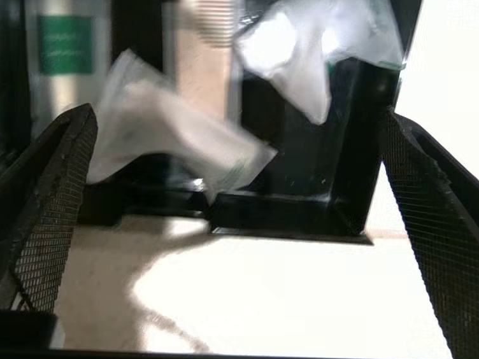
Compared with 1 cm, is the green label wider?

Yes

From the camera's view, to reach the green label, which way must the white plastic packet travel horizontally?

left

